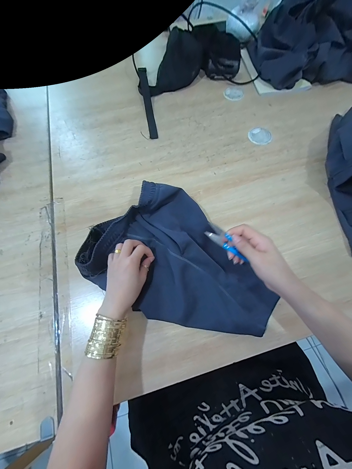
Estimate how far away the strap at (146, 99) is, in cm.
56.0
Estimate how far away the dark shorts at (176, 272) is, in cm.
34.7
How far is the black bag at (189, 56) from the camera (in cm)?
59.1
